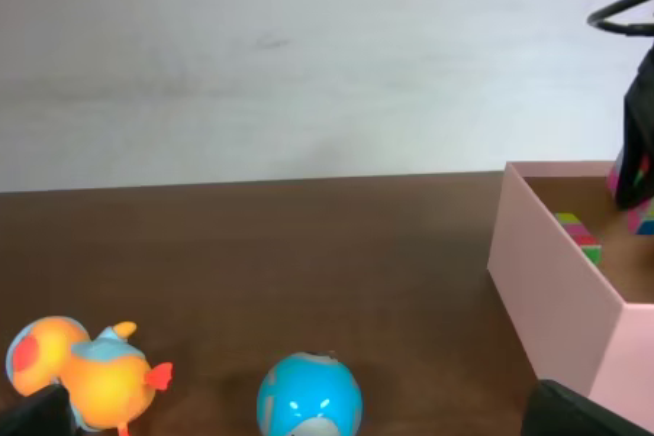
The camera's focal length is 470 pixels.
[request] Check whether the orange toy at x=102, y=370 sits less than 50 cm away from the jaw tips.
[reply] Yes.
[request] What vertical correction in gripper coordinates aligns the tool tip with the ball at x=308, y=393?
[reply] 10.6 cm down.
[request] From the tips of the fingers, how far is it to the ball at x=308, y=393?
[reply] Roughly 15.5 cm.
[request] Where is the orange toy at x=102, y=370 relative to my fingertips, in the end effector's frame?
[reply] 11.7 cm left, then 11.5 cm down, then 14.1 cm forward.
